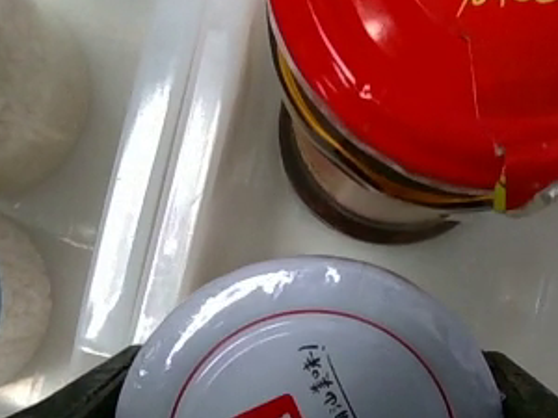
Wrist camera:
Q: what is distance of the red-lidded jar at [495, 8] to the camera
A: 9.7 centimeters
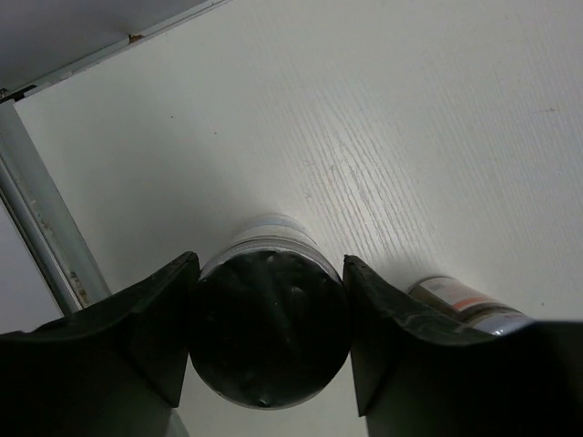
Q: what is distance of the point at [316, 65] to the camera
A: 25.5 centimeters
